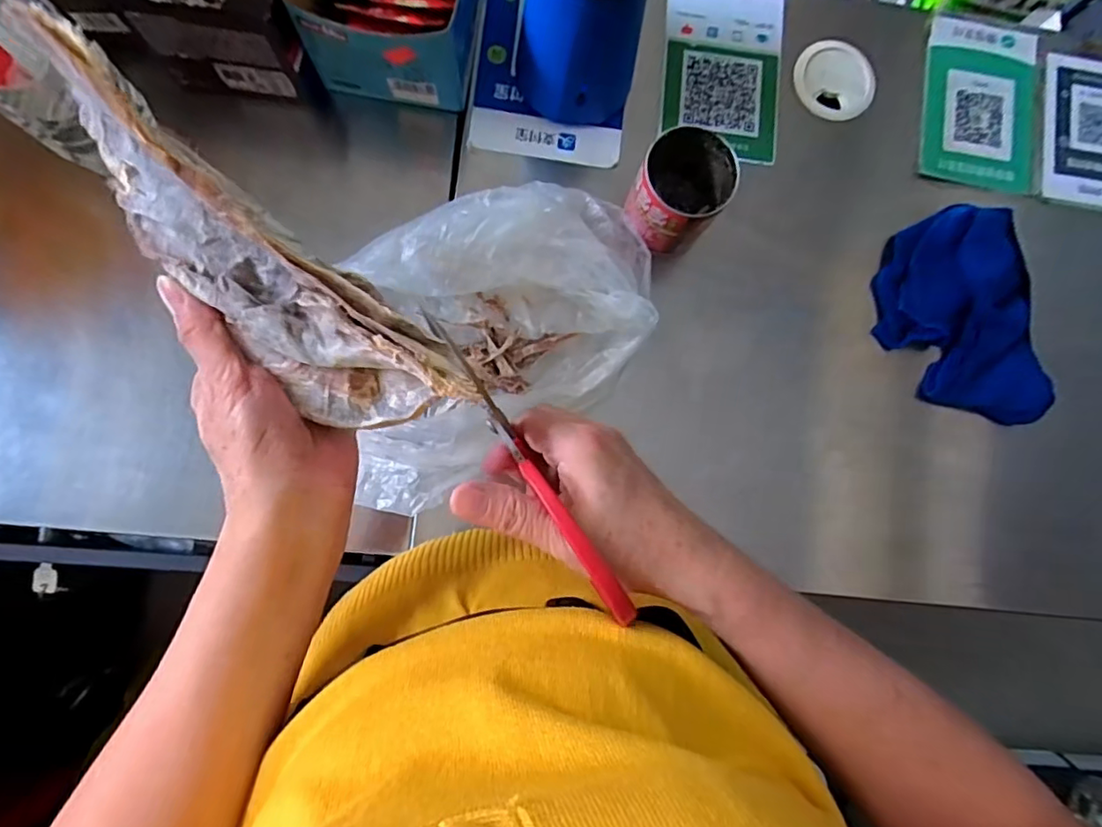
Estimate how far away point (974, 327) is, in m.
0.447
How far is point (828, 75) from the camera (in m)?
0.480
